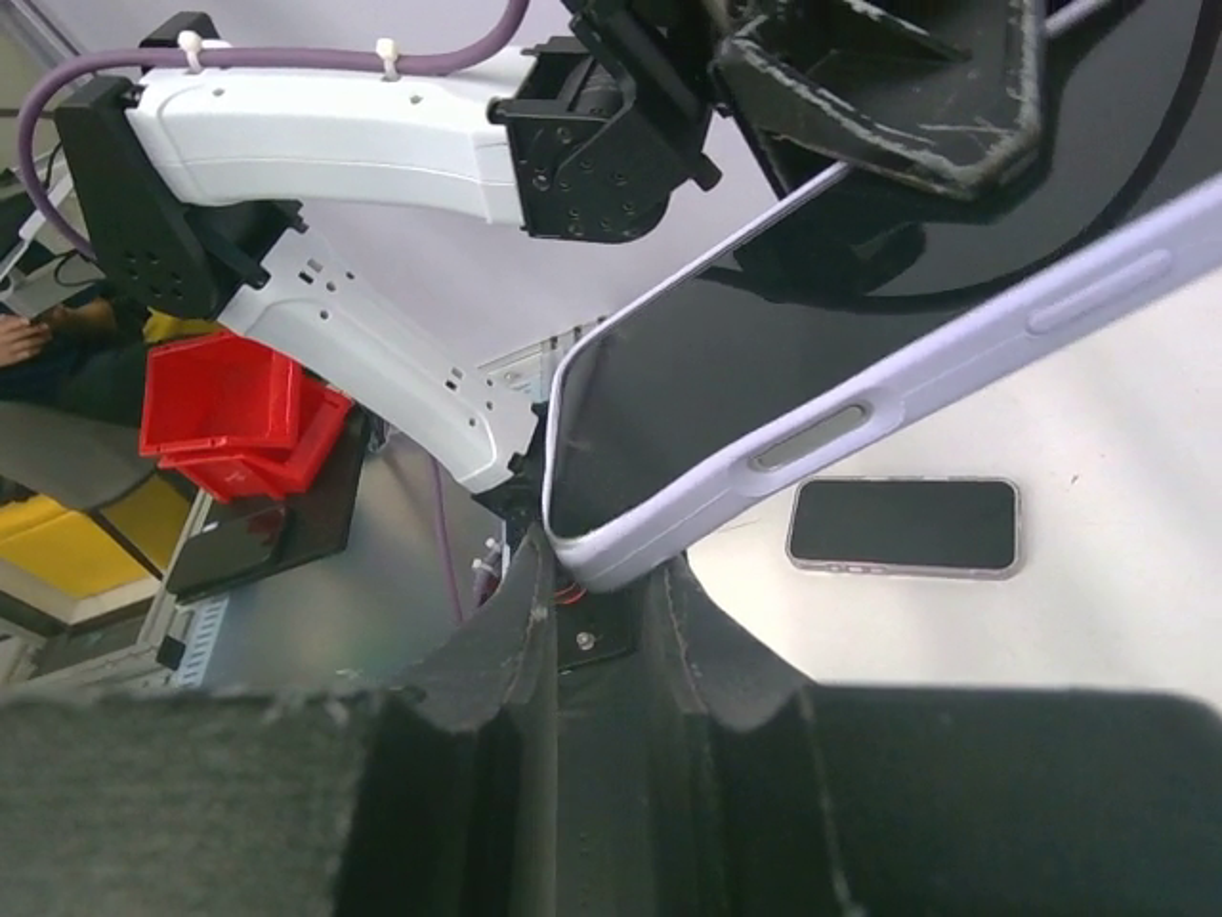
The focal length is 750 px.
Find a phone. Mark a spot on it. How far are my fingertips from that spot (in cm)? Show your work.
Where the fingertips would meet: pixel (605, 556), depth ≈ 14.9 cm
Phone: pixel (919, 526), depth ≈ 50.9 cm
Ahead = object depth − fingertip depth = 50.9 − 14.9 = 36.0 cm
Right of the fingertips ≈ 21.1 cm
Down from the fingertips ≈ 2.2 cm
Distance = √(ahead² + right² + down²) = √(36.0² + 21.1² + 2.2²) = 41.8 cm
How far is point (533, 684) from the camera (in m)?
0.080
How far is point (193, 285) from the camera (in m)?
0.376
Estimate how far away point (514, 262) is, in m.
0.778
